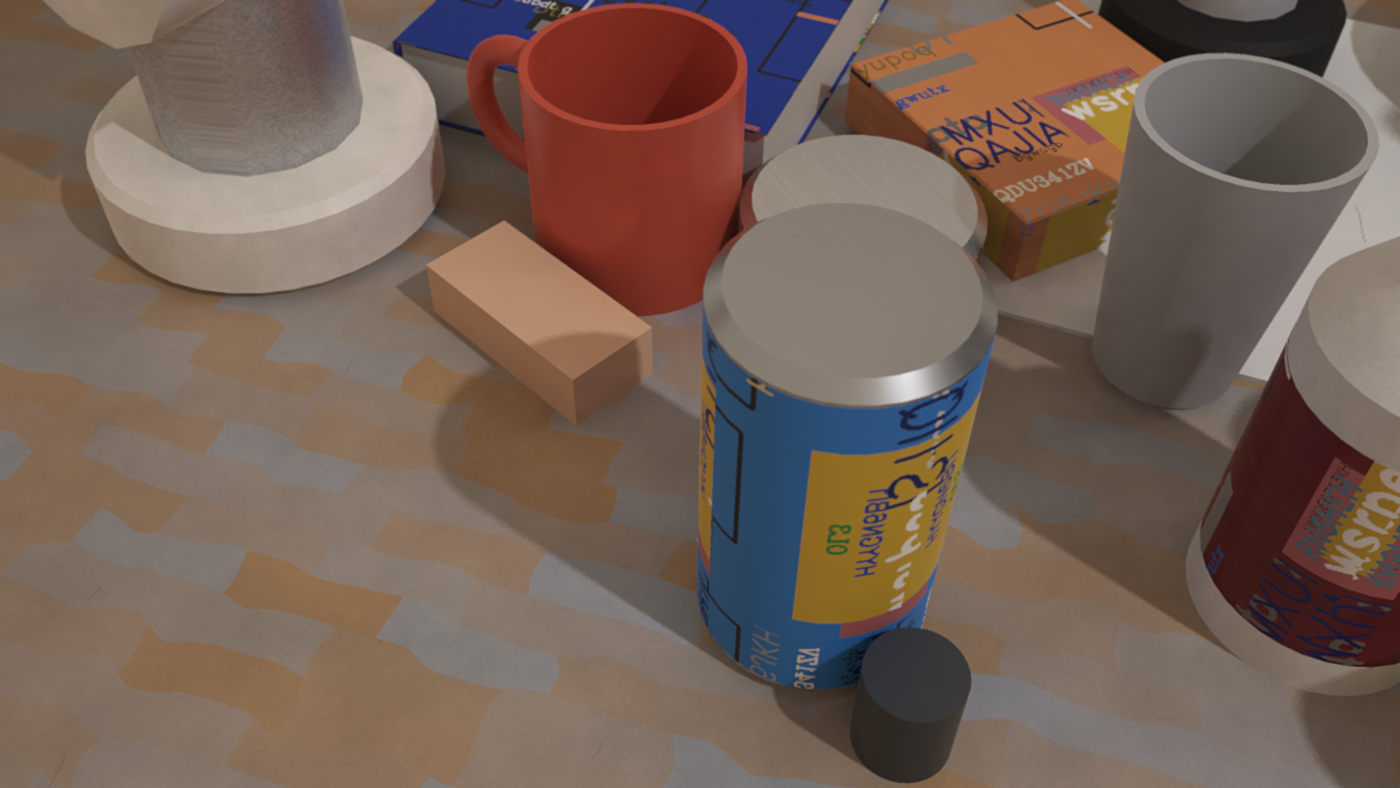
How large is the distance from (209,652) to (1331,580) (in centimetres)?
29.9

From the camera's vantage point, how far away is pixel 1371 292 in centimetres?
30.0

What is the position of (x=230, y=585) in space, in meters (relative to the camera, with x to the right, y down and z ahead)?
(-0.136, 0.056, 0.380)

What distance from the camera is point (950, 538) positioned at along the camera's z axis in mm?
396

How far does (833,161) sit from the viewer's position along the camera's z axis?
462 millimetres

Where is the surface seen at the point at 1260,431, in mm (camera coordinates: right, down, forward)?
(144, 10, 337)

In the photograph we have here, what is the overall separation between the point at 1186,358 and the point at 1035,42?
17.8 centimetres

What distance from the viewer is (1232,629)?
14.38 inches

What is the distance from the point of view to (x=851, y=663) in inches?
13.63

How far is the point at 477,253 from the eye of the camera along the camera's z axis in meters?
0.449

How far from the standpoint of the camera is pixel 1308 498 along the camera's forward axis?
32.2 centimetres

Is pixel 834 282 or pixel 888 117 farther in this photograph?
pixel 888 117

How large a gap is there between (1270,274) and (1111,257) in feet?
0.164

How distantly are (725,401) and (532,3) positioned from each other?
300mm

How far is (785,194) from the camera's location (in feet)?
1.474

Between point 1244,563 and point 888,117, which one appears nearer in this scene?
point 1244,563

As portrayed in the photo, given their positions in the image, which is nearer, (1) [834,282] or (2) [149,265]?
(1) [834,282]
